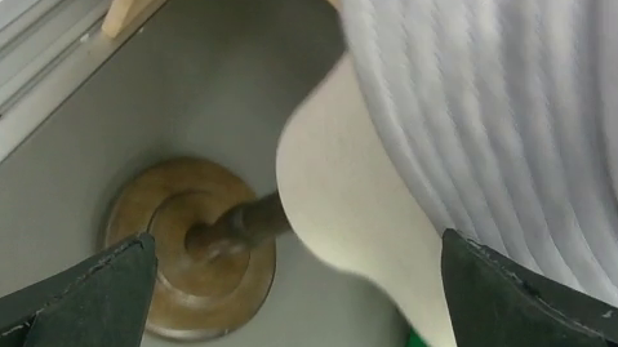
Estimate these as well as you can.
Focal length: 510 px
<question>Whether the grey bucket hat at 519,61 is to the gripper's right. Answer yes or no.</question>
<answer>Yes</answer>
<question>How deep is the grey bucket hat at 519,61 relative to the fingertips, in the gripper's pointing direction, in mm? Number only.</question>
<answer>10</answer>
